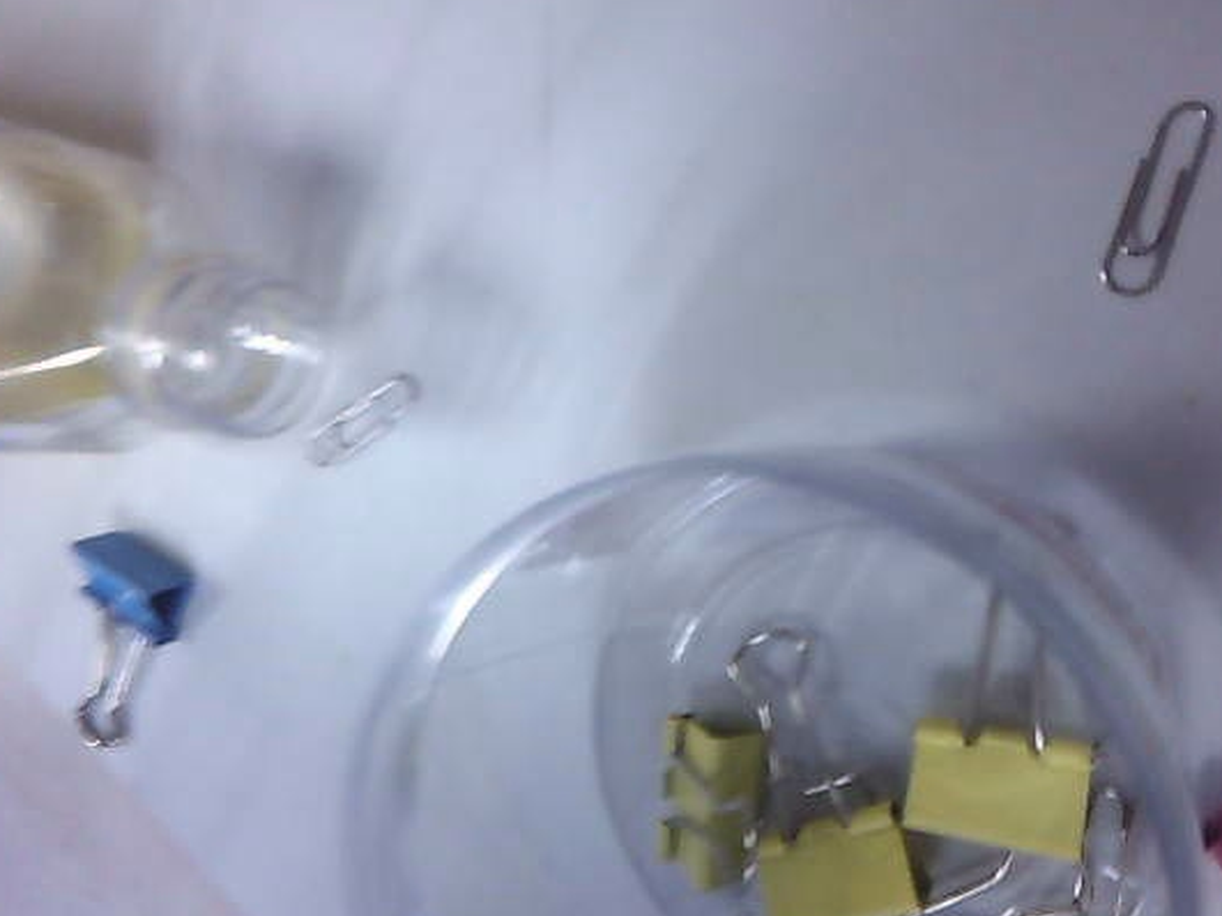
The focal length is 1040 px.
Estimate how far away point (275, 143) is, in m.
0.217
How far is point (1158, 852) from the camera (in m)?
0.159
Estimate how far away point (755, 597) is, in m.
0.184
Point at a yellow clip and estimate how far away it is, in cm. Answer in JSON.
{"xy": [997, 792], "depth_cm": 15.8}
